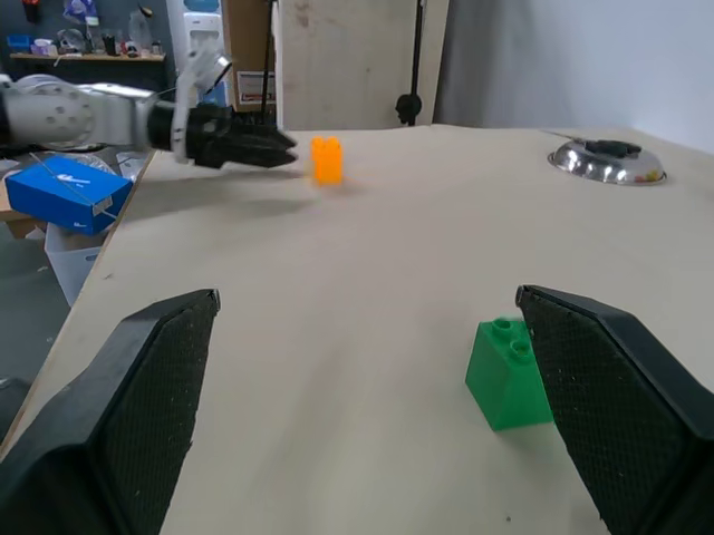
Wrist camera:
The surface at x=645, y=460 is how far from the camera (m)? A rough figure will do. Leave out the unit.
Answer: 0.06
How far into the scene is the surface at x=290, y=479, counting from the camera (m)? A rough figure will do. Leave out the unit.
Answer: 0.18
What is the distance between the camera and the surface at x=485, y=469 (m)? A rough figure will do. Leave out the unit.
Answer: 0.19
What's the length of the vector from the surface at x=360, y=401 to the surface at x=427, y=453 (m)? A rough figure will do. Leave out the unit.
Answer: 0.04
